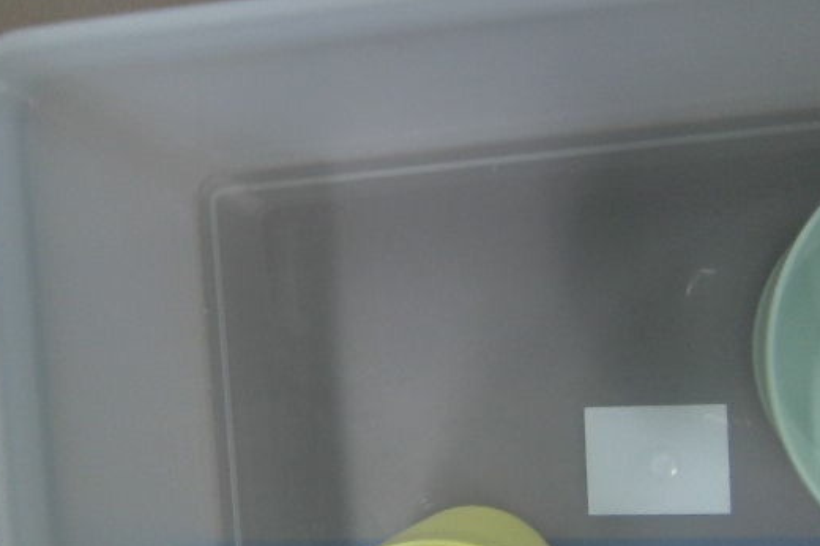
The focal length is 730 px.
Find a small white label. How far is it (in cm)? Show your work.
Pixel: (656, 459)
Endpoints: (587, 459), (727, 459)
Span in the image = 727 − 587 = 140 px
Physical span ≈ 4.4 cm
Distance from the camera = focal length × physical span ÷ span in the image = 730 × 4.4 ÷ 140 = 22.9 cm
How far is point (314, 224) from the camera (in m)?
0.250
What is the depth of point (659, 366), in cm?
23.7
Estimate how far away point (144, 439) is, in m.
0.215
